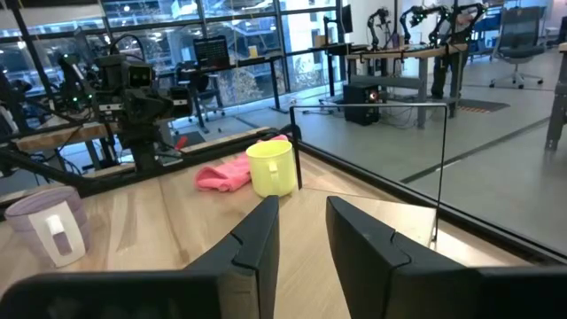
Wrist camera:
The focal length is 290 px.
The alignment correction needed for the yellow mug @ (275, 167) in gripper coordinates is 2 cm left and 13 cm down.
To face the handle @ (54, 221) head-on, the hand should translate 33 cm left and 17 cm down.
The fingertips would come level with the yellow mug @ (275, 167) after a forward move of 37 cm.
